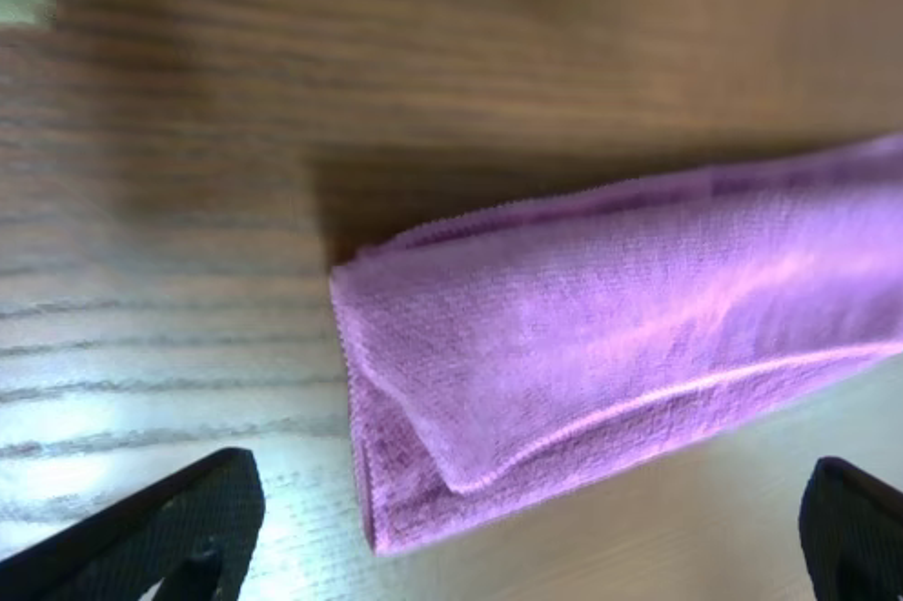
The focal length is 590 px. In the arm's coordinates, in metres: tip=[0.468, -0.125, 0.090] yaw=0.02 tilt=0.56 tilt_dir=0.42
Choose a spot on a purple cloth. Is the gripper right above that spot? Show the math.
Purple cloth: pixel (581, 326)
Spot straight below the gripper: (397, 355)
Gap right in the picture ≈ 0.058 m
Gap up in the picture ≈ -0.003 m
Picture right, in the arm's axes = (cos(yaw), sin(yaw)) = (cos(0.02), sin(0.02)) = (1.000, 0.020)
Picture up, in the arm's axes = (-sin(yaw), cos(yaw)) = (-0.020, 1.000)
Move = gap right × picture right + gap up × picture up = 0.058 × (1.000, 0.020) + (-0.003) × (-0.020, 1.000) = (0.058, -0.002) m
New position = tip + move = (0.468, -0.125) + (0.058, -0.002) = (0.526, -0.127) m
Distance to move = √(0.058² + (-0.002)²) = 0.058 m
Lined up (within 0.02 m)? 0.058 ≥ 0.02, so no
